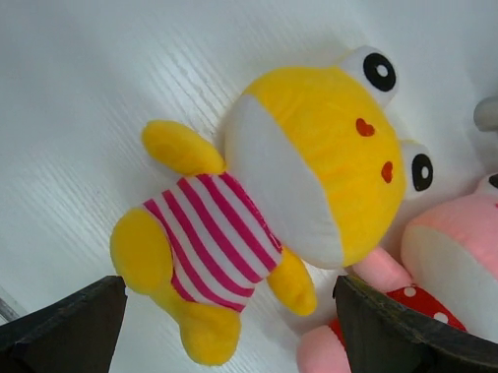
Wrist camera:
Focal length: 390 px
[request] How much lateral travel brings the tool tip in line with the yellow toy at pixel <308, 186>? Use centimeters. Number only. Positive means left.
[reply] -3.7
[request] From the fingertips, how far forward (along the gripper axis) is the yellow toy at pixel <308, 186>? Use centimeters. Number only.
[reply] 5.9
